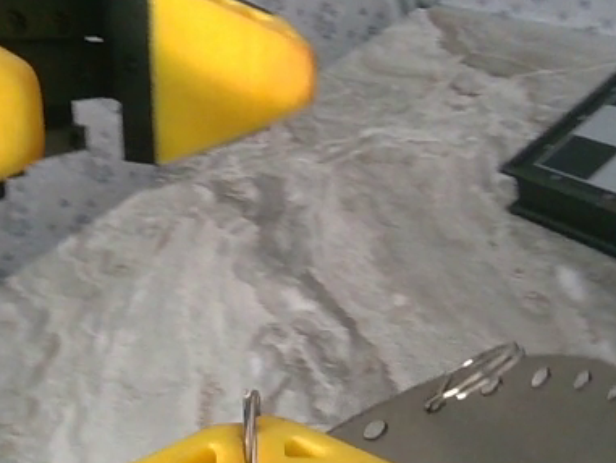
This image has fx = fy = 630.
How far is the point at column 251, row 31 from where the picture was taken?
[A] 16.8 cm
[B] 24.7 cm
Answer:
A
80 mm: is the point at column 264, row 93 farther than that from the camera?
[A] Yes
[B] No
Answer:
A
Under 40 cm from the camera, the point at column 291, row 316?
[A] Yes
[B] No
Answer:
B
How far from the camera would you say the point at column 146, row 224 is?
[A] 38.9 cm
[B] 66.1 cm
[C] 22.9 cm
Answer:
B
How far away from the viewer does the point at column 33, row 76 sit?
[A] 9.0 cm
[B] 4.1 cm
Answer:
A
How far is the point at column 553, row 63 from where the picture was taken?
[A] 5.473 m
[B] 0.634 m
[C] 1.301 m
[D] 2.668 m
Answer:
B
